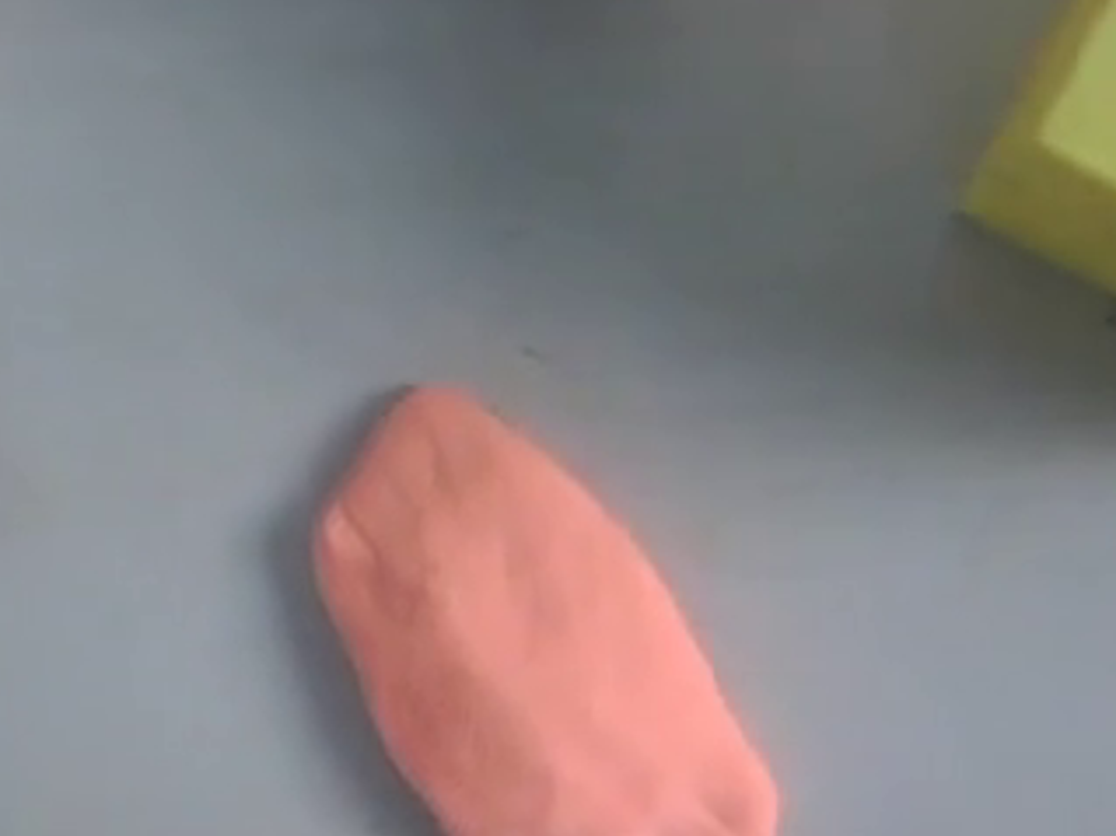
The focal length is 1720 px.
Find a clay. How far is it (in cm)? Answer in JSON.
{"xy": [530, 662], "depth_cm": 21.3}
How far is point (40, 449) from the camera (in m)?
0.227
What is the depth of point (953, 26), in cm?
21.0
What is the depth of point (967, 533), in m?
0.218
